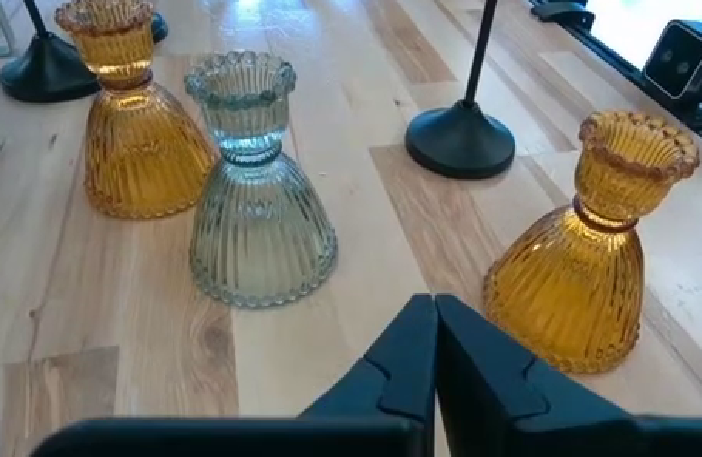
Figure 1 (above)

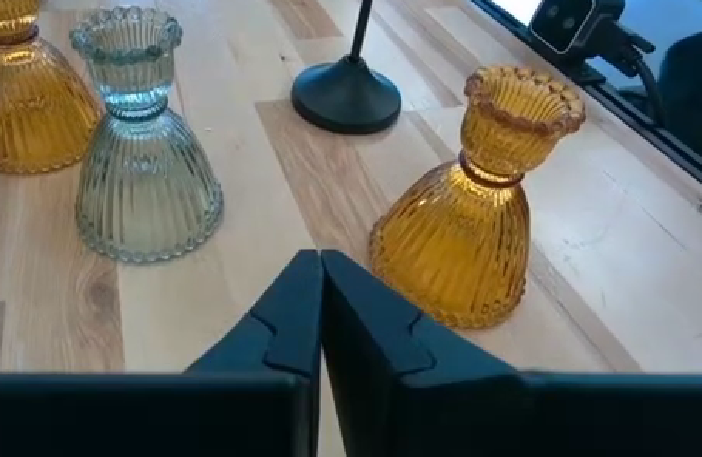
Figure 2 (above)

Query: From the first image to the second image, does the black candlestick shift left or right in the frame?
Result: Left.
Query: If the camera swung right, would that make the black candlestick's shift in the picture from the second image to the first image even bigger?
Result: No.
